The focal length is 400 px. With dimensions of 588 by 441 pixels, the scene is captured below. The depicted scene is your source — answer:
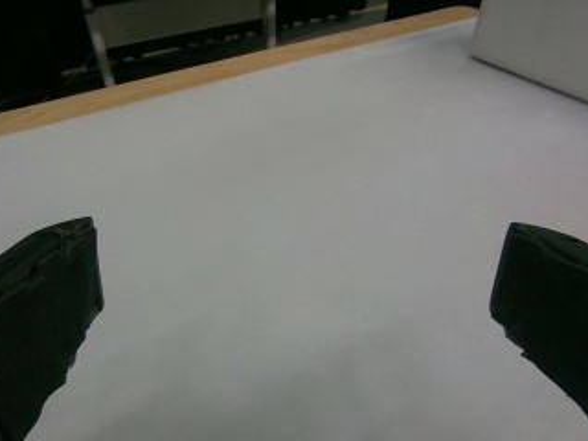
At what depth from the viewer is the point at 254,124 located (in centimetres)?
33.8

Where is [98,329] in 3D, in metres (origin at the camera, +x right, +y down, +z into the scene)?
(-0.096, 0.054, 0.186)

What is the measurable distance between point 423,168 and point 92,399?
253mm

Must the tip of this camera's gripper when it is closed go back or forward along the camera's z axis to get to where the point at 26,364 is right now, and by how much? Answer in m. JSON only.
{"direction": "back", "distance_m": 0.052}

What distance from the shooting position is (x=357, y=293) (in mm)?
212

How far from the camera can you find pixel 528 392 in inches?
6.98

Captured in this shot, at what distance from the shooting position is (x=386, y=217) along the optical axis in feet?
0.84

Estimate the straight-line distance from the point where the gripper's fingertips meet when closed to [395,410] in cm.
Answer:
10.0

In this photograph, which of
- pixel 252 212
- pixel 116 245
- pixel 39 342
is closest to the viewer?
pixel 39 342

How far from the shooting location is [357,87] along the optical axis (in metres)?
0.40

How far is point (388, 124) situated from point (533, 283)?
279mm

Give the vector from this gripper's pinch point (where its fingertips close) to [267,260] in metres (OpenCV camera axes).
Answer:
(-0.016, 0.016, 0.113)

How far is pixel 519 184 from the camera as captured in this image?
0.29 m

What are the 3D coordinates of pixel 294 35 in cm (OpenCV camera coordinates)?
(0.1, -103.7, 223.7)

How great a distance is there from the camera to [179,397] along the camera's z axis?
166 mm

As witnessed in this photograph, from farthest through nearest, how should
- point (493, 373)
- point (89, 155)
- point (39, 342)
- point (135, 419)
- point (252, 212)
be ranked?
point (89, 155), point (252, 212), point (493, 373), point (135, 419), point (39, 342)

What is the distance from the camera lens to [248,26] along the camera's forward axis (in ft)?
6.82

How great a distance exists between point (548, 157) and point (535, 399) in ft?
0.68

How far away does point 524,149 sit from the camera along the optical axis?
32.2 centimetres

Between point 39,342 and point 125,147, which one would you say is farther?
point 125,147

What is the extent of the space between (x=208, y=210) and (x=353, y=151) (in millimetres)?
125

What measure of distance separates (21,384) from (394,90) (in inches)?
15.40

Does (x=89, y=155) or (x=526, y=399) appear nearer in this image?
(x=526, y=399)

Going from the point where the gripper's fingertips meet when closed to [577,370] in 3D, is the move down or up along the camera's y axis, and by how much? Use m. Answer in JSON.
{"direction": "down", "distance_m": 0.020}

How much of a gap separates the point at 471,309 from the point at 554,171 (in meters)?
0.16

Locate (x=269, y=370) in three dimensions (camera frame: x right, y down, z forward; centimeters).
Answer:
(-1.1, 6.7, 17.8)
